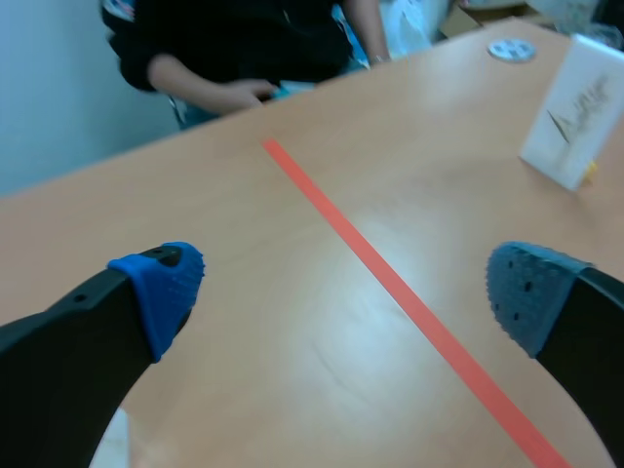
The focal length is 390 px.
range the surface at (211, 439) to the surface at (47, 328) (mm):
264
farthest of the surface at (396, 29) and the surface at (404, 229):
surface at (396, 29)
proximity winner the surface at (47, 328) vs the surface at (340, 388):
surface at (47, 328)
